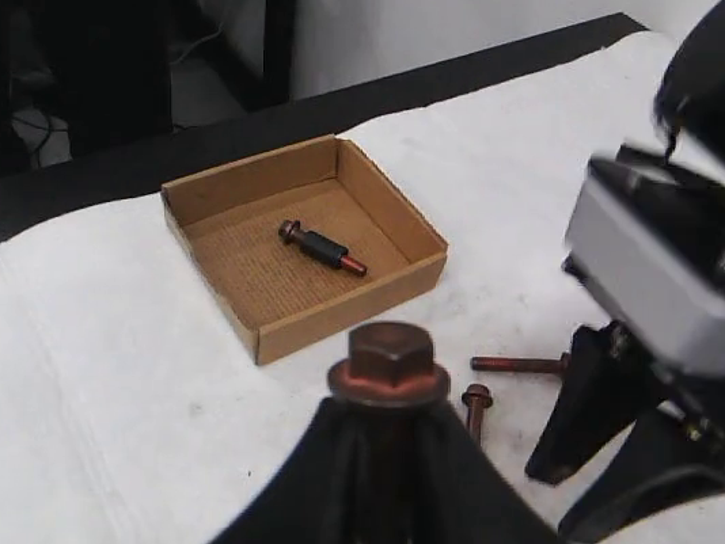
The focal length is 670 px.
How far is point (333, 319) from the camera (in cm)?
45.0
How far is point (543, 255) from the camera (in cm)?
54.8
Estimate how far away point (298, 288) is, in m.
0.49
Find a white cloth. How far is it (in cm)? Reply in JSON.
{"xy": [109, 423], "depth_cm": 40.1}
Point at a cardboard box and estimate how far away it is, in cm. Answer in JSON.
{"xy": [284, 301], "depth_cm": 48.0}
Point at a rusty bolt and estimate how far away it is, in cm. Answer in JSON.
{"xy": [390, 371], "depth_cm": 10.1}
